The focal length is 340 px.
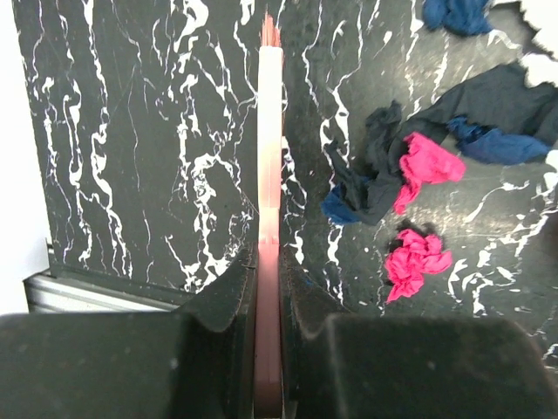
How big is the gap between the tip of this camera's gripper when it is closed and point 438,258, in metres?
0.178

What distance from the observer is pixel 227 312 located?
7.7cm

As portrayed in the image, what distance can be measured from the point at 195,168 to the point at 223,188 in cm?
3.7

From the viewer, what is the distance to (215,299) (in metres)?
0.086

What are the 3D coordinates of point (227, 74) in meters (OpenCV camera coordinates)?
(-0.041, -0.127, 0.314)

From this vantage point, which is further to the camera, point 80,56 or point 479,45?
point 80,56

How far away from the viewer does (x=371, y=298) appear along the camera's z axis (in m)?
0.320

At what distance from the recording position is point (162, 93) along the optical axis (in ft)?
1.123

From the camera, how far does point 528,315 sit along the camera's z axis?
0.277m

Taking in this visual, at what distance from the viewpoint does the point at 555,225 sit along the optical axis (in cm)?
25.4

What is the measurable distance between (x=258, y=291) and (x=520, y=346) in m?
0.090

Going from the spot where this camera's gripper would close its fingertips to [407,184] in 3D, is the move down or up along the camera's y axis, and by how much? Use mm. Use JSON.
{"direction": "up", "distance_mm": 40}

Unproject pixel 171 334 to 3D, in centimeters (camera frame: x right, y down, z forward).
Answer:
(-1.1, 1.3, 3.6)

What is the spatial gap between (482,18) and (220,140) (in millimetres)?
230

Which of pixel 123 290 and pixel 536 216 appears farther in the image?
pixel 123 290

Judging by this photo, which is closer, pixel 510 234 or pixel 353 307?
pixel 510 234

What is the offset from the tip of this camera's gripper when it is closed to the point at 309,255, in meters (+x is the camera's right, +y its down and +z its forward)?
(0.038, 0.023, 0.181)

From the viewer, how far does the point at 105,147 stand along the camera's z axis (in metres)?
0.385

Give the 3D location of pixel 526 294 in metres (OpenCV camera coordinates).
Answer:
(0.205, 0.067, 0.273)

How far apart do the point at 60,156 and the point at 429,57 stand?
411 millimetres

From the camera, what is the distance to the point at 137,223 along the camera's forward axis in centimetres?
39.7

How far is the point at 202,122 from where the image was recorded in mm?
335

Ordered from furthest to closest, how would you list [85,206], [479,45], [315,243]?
[85,206], [315,243], [479,45]

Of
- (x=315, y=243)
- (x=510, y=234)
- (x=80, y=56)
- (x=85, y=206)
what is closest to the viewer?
(x=510, y=234)

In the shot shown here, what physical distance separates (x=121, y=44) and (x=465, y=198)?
354 millimetres

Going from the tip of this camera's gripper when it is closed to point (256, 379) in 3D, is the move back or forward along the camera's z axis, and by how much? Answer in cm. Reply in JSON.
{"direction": "back", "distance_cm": 4.8}

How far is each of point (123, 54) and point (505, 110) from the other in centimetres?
34.9
